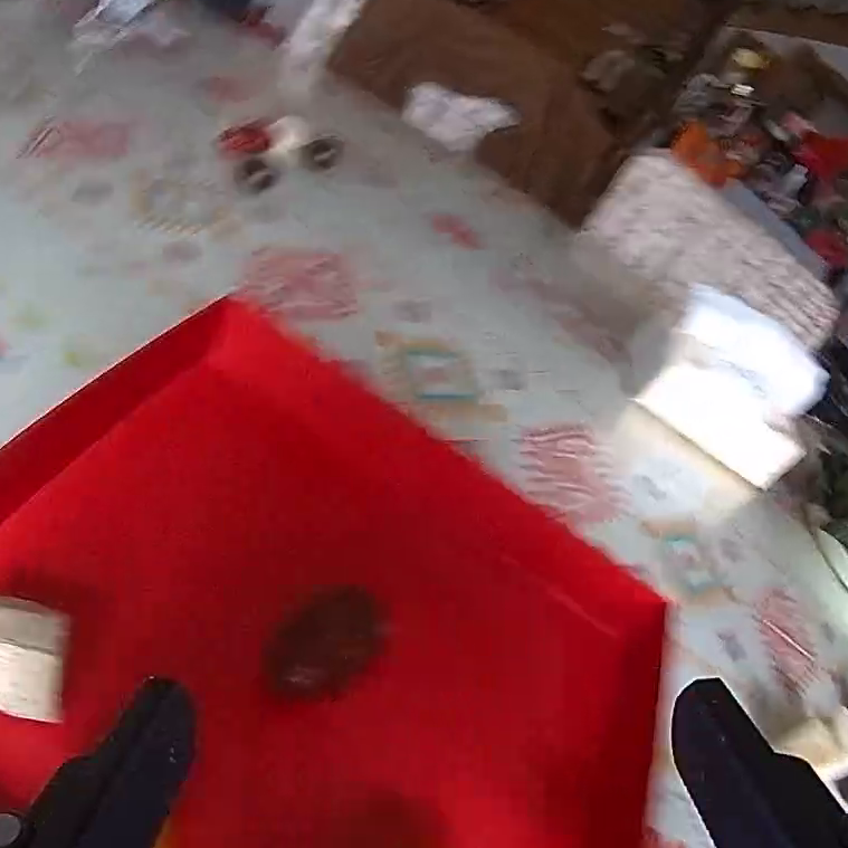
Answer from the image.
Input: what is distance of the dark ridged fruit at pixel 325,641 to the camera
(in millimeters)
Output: Roughly 202 mm.
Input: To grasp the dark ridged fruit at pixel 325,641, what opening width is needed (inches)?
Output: About 1.1 in.
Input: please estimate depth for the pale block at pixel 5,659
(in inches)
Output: Looks like 5.5 in.
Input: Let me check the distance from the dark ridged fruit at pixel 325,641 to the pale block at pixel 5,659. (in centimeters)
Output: About 9.5 cm, straight-line.
